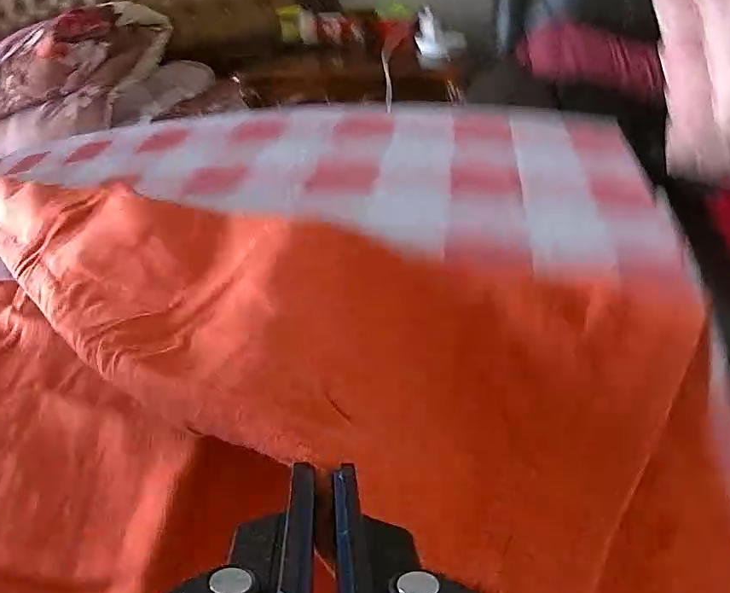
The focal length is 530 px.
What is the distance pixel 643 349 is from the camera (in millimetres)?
237

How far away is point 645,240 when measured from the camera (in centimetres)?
34.2

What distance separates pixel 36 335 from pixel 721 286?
0.81 m

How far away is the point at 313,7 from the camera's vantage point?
4.586ft

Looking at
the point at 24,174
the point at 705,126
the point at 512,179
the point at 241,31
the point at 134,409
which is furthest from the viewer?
the point at 241,31

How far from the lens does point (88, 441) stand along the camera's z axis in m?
0.23

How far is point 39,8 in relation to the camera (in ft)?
5.10

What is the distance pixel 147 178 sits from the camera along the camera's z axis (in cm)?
48.0

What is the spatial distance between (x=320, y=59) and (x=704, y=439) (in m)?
1.26

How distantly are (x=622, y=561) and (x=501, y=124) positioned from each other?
0.44 metres

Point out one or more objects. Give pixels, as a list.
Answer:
- orange pants (318, 332)

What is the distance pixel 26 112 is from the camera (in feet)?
3.91

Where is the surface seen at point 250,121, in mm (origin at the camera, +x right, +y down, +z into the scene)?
(-126, -201, 567)

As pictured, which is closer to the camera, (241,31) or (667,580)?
(667,580)

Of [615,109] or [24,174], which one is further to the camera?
[615,109]

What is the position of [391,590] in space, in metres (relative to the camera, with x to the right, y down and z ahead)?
(0.005, 0.045, 0.072)

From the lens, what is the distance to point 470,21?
4.507ft

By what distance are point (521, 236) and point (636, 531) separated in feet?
0.73
